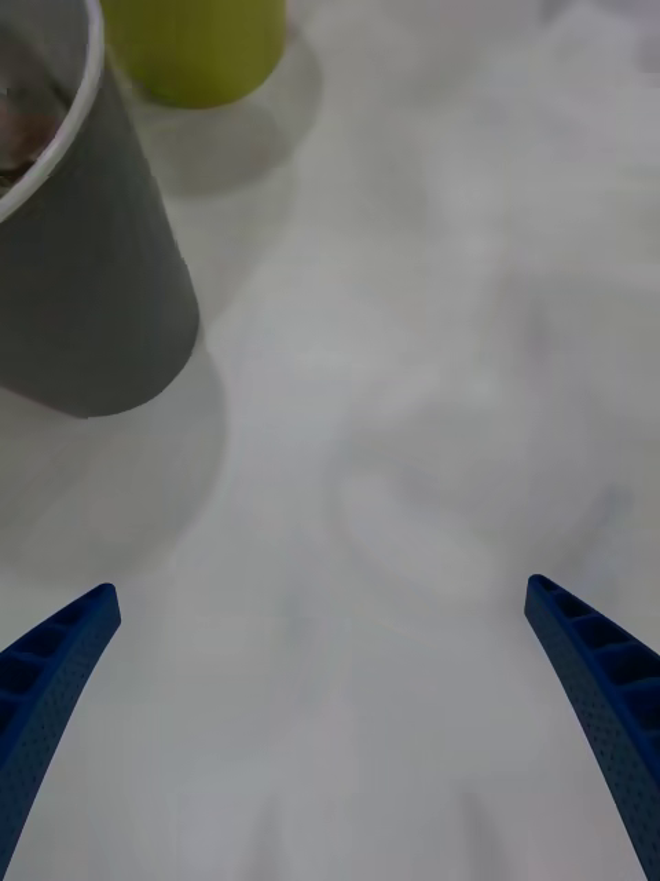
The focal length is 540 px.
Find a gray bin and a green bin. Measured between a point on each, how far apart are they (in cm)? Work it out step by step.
Gray bin: pixel (83, 277), depth ≈ 25.6 cm
Green bin: pixel (200, 48), depth ≈ 43.3 cm
Difference across the image ≈ 24.0 cm
Depth difference = 43.3 - 25.6 = 17.7 cm
Distance = √(difference across the image² + depth difference²) = √(24.0² + 17.7²) = 29.8 cm
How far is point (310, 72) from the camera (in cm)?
48.9
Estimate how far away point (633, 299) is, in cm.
41.6
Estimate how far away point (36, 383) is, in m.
0.322
